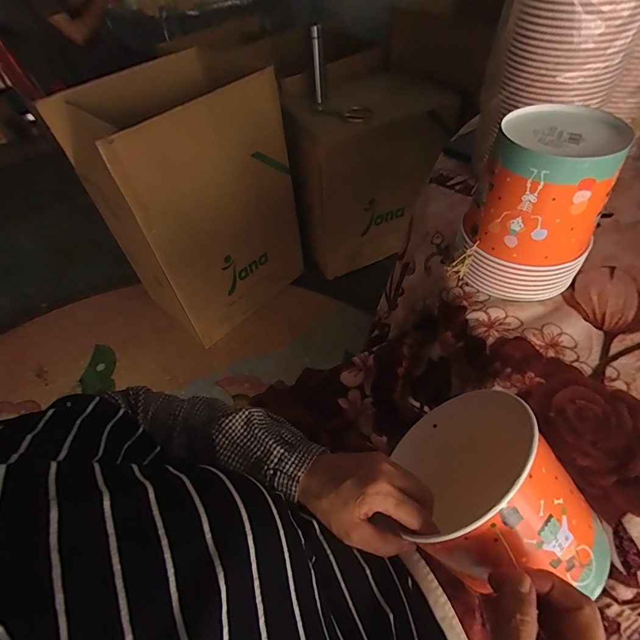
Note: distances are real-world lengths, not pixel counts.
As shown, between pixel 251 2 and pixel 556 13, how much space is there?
89.49 inches

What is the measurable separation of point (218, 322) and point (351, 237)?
643 millimetres

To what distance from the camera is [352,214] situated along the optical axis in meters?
1.481

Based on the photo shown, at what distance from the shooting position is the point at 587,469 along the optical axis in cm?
37.7

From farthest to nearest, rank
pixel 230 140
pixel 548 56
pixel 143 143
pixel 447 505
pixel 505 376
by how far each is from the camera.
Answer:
1. pixel 230 140
2. pixel 143 143
3. pixel 548 56
4. pixel 505 376
5. pixel 447 505

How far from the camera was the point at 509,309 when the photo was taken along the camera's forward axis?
489mm

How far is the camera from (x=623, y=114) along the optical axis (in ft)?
1.987

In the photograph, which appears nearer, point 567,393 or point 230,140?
point 567,393

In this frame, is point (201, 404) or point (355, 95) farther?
point (355, 95)

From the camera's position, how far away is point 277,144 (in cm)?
121.4

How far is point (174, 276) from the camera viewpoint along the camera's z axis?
1214 millimetres

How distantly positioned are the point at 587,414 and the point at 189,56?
1.300 m

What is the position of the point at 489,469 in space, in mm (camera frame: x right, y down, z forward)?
(137, 121, 302)

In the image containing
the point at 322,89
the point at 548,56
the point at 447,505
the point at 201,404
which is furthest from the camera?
the point at 322,89

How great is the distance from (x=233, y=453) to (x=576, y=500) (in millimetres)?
293

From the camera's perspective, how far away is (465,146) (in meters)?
0.739

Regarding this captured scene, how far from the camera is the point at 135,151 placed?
0.851 m

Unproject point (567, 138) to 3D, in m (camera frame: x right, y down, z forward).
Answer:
(0.275, -0.202, 0.416)

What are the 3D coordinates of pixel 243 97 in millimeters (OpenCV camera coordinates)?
(-206, -598, 1006)

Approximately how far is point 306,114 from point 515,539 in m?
1.409

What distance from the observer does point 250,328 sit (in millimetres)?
1540

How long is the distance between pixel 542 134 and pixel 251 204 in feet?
3.216

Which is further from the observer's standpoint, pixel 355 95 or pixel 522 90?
pixel 355 95
